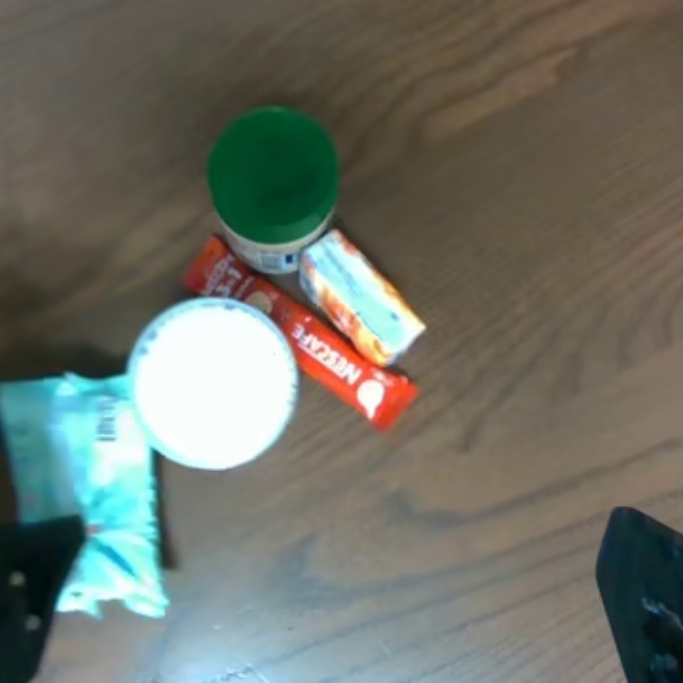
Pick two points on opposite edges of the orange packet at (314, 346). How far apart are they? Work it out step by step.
Actual size ~ 15.5 cm
Edges: (196, 258), (402, 411)
Size in the image = sqrt((402 - 196)**2 + (411 - 258)**2) = 257 px
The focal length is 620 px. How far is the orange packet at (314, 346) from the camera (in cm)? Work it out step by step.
Distance from the camera = focal length * actual size / size in the image = 620 * 15.5 / 257 = 37.4 cm
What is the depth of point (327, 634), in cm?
34.2
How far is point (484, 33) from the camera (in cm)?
40.7
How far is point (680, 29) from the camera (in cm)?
40.3
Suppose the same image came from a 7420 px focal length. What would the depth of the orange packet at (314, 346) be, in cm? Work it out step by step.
Distance from the camera = focal length * actual size / size in the image = 7420 * 15.5 / 257 = 447.5 cm
